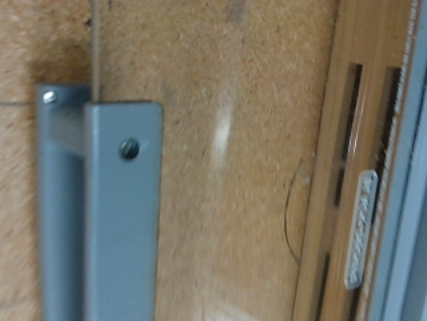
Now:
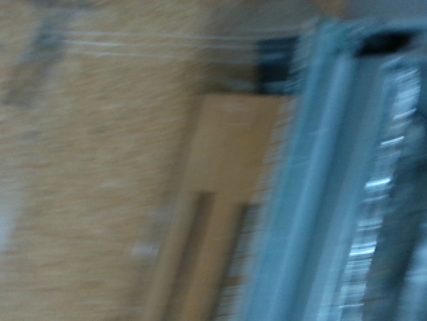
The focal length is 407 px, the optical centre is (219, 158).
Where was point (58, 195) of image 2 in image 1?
[259, 79]
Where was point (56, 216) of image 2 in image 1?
[259, 93]
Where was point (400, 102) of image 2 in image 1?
out of view
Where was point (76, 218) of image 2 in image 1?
[270, 94]
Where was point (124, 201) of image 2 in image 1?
[296, 78]
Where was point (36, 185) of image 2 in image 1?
[247, 74]
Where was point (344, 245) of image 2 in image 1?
out of view
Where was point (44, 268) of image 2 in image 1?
[256, 128]
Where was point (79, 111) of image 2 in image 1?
[265, 18]
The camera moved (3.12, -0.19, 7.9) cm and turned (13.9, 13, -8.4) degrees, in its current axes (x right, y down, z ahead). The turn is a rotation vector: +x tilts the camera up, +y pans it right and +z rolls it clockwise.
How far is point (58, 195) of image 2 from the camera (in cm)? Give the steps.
In image 1: (259, 79)
Lens distortion: small
With the camera's turn undone = (259, 79) rotated by (-13.9, -13, 8.4) degrees = (170, 179)
Parallax in x = 170 − 58 = 112 px
Pixels from centre = 170 − 219 = -49 px
Depth = (focal length × move right − pixels from centre × move ahead) / parallax = (407 × 3.12 − (-49) × 7.9) / 112 = (1269.84 − (-387.1)) / 112 = 1656.94 / 112 = 14.8 cm
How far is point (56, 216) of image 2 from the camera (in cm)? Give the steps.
In image 1: (259, 93)
Lens distortion: small
With the camera's turn undone = (259, 93) rotated by (-13.9, -13, 8.4) degrees = (168, 192)
Parallax in x = 168 − 56 = 112 px
Pixels from centre = 168 − 219 = -51 px
Depth = (focal length × move right − pixels from centre × move ahead) / parallax = (407 × 3.12 − (-51) × 7.9) / 112 = (1269.84 − (-402.9)) / 112 = 1672.74 / 112 = 14.9 cm
